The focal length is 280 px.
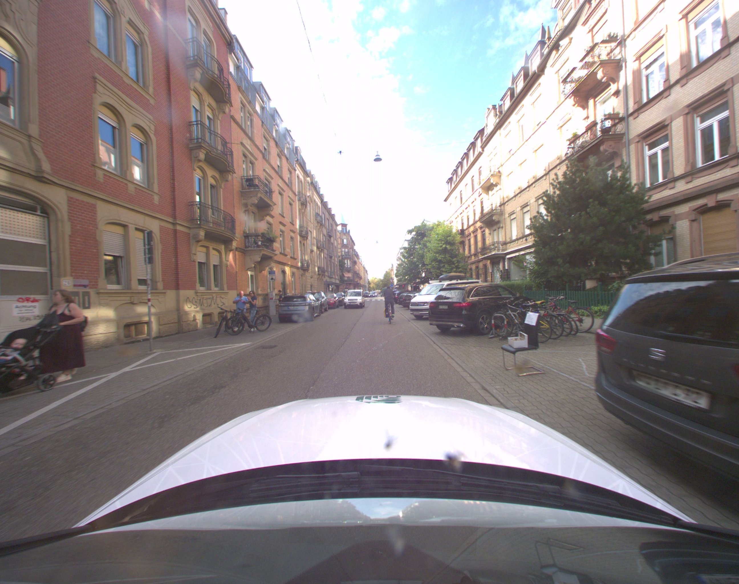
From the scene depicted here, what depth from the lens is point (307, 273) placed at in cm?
3166

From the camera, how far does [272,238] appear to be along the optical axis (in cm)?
1799

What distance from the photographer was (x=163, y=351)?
7622 millimetres

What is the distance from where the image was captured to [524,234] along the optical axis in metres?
22.3

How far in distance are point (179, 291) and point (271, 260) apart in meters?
7.91

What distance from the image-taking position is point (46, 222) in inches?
277

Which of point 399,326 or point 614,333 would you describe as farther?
point 399,326

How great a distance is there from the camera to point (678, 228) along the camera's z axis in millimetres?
10874

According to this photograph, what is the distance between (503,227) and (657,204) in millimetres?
14200

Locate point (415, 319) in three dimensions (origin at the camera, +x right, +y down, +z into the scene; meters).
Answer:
(2.21, 1.56, 15.04)

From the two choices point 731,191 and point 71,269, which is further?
point 731,191

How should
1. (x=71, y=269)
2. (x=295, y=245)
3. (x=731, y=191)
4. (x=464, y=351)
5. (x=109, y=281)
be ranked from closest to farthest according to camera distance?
(x=464, y=351)
(x=71, y=269)
(x=109, y=281)
(x=731, y=191)
(x=295, y=245)

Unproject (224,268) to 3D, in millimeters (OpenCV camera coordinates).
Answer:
(-7853, -1130, 14444)

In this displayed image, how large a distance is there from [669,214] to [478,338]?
408 inches

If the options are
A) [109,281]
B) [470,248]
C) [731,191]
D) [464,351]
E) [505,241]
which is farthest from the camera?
[470,248]

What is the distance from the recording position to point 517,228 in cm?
2372

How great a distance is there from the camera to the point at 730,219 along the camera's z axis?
31.0ft

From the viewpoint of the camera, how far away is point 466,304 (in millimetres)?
8486

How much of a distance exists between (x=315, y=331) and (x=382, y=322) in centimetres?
400

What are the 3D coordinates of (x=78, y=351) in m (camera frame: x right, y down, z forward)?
(-5.52, 1.13, 5.16)

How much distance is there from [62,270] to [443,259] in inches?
1155

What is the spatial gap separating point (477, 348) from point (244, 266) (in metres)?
14.6

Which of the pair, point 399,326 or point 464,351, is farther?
point 399,326
